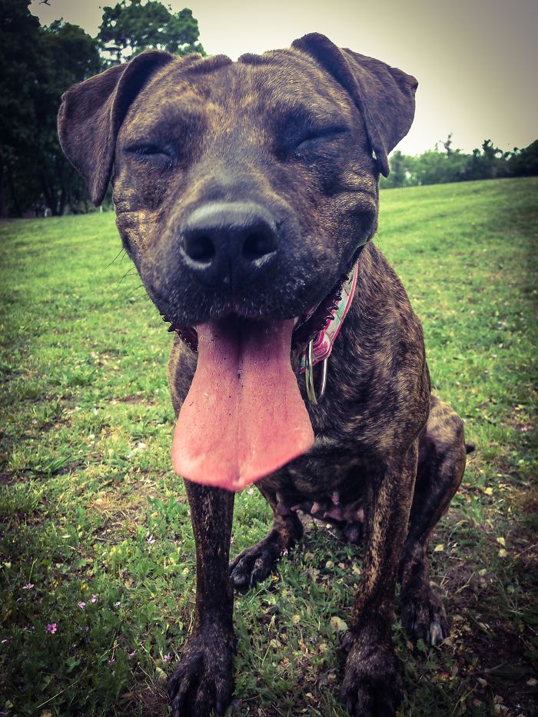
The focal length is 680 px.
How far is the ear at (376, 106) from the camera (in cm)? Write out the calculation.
Edges: (293, 41), (387, 176)
True span ~ 10.4 cm
Span in pixels = sqrt((387 - 293)**2 + (176 - 41)**2) = 165 px
Depth = focal length * true span / span in pixels = 680 * 10.4 / 165 = 42.9 cm
